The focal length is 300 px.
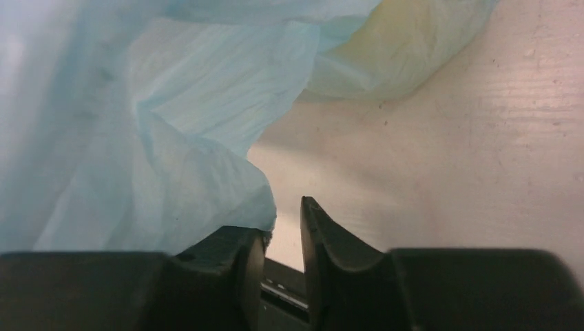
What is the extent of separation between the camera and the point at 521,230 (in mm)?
138

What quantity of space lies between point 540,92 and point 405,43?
0.218ft

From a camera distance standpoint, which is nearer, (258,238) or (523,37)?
(258,238)

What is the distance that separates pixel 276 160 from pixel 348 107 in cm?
7.6

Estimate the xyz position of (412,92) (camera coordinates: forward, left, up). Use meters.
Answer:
(0.172, -0.071, 0.042)

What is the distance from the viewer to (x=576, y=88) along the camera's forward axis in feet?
0.41

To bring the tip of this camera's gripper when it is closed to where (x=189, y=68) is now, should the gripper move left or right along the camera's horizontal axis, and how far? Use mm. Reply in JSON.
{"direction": "left", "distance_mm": 47}

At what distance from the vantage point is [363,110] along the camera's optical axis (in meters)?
0.19

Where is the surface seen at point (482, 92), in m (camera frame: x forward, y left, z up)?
(0.148, -0.096, 0.036)

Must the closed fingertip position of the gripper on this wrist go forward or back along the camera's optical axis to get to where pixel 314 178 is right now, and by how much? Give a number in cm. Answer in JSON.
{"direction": "forward", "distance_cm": 7.0}

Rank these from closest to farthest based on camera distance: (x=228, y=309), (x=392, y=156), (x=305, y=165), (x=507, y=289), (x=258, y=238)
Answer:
(x=507, y=289) → (x=228, y=309) → (x=258, y=238) → (x=392, y=156) → (x=305, y=165)

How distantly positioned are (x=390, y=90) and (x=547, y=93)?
0.07 m

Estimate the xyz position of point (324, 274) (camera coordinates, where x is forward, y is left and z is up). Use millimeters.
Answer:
(72, -8, -26)

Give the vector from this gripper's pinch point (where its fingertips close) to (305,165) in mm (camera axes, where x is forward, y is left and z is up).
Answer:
(76, -15, 18)

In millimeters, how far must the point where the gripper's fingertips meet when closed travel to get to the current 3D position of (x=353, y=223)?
69

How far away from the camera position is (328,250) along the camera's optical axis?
3.12 inches

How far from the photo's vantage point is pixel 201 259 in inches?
2.79

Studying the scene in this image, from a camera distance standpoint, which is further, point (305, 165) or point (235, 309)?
point (305, 165)

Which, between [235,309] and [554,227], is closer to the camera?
[235,309]

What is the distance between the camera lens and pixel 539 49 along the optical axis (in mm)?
133

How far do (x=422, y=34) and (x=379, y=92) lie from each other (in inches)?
1.48

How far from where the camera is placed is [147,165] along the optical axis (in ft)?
0.50

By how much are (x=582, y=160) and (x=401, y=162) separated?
0.252 ft

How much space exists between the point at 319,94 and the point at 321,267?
0.16 metres

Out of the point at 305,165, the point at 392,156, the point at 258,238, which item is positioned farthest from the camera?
the point at 305,165

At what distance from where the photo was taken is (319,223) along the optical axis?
4.06 inches

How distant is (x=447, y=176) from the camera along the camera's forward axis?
159 mm
